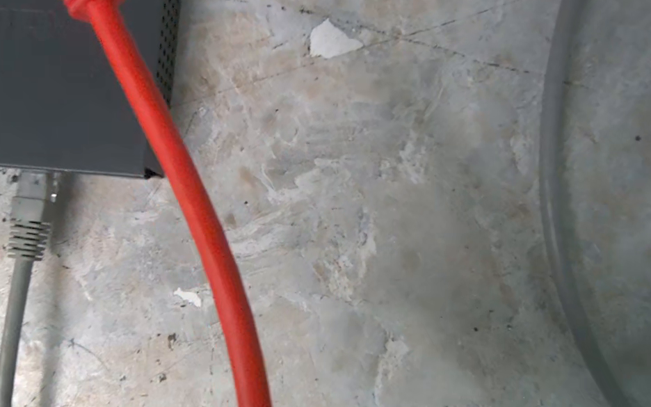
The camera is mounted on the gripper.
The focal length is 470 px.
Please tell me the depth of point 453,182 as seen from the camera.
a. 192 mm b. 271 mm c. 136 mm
a
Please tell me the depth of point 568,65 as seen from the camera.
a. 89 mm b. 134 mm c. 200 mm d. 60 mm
c
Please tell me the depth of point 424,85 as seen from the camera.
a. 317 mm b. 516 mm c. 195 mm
c
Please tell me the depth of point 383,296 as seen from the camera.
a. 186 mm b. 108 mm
a
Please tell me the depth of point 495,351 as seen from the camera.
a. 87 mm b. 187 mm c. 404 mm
b
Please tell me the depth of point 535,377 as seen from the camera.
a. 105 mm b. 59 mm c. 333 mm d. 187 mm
d
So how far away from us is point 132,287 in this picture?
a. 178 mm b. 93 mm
a
